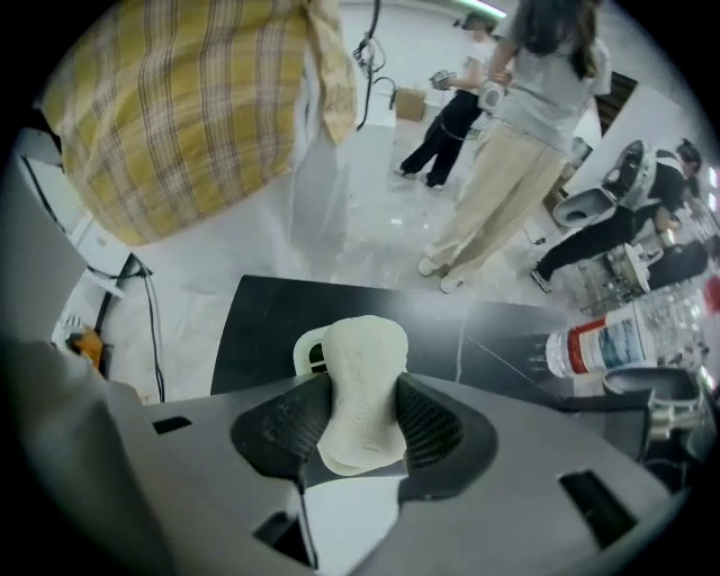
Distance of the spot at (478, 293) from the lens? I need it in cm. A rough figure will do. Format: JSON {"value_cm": 110}
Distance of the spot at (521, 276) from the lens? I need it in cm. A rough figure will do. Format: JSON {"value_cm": 118}
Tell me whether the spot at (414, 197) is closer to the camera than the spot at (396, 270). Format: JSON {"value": false}
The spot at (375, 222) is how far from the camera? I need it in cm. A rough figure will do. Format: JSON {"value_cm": 126}
